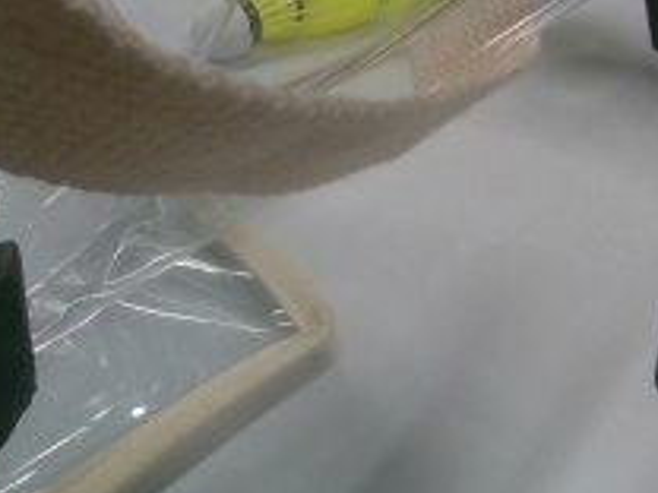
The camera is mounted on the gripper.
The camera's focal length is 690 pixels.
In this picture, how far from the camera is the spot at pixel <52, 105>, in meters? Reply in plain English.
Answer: Relative to the camera, the spot at pixel <52, 105> sits at a depth of 0.052m.
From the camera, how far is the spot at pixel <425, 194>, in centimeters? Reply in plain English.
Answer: Measured from the camera, the spot at pixel <425, 194> is 25.2cm away.
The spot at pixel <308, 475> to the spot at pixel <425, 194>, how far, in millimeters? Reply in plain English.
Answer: The real-world distance between the spot at pixel <308, 475> and the spot at pixel <425, 194> is approximately 123mm.
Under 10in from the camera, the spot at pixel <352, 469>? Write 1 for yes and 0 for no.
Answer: 1
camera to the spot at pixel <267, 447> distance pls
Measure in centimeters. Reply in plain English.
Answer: In camera coordinates, the spot at pixel <267, 447> has a depth of 16.2cm.
